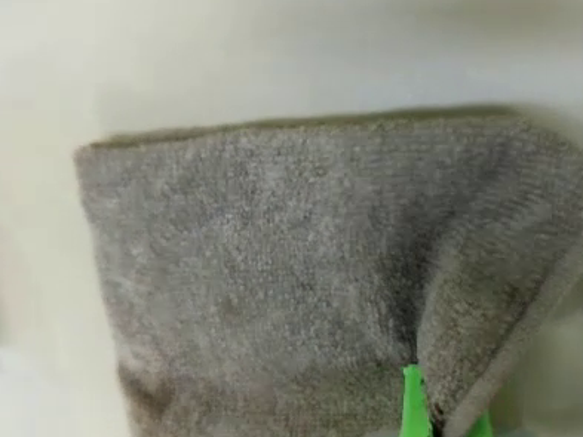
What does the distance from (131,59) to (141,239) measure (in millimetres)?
59

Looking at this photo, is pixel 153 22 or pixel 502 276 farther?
pixel 153 22

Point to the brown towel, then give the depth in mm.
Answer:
[287, 258], 152 mm

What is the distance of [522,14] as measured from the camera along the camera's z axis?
0.12 m

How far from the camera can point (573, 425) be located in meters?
0.14

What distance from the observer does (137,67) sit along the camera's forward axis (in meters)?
0.17

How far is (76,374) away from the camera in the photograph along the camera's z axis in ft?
0.70

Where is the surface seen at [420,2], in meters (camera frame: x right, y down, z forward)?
(0.033, -0.057, 0.132)

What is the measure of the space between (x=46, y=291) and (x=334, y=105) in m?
0.14

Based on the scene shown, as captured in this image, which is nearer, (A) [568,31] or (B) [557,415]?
(A) [568,31]

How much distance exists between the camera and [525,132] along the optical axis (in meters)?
0.12

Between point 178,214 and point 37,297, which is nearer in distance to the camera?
point 178,214

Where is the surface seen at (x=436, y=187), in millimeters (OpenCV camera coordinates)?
(37, -8, 134)

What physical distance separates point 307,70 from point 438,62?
36 millimetres

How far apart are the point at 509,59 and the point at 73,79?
0.14 m

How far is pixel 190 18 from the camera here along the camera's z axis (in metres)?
0.16

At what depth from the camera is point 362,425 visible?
15.6 centimetres

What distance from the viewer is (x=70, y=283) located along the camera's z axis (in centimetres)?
20.2
